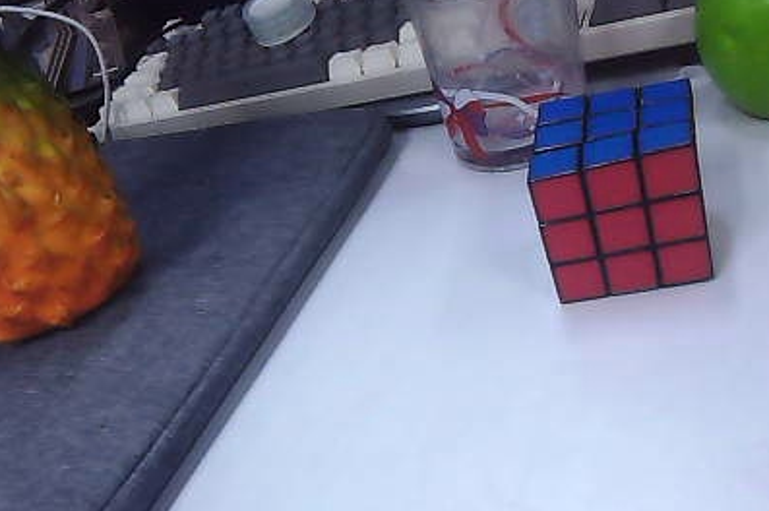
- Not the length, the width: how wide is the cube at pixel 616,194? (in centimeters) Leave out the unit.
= 5.8
